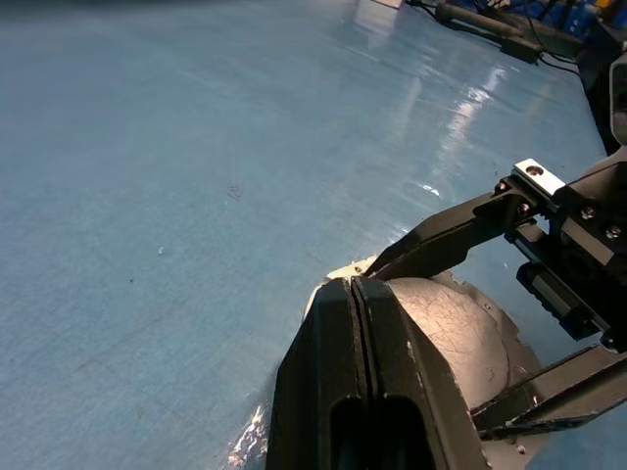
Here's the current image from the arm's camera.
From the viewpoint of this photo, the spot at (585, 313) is 131mm away.
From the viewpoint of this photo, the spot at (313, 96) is 366mm away.
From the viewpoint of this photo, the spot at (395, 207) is 266mm away.
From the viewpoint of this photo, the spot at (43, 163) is 221mm away.
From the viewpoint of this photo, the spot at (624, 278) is 120mm away.
